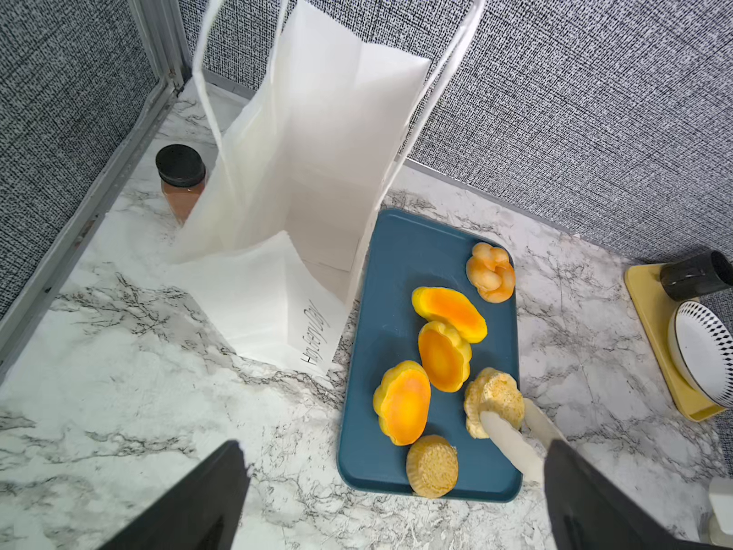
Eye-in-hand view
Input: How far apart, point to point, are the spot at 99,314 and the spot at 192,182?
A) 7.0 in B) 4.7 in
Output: A)
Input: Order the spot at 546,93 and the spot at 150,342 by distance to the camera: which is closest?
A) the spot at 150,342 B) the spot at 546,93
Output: A)
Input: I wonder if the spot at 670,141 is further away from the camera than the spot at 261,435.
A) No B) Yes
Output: B)
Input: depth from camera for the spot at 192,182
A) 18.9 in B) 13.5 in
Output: B)
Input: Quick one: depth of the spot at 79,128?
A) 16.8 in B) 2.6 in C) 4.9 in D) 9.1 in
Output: A)
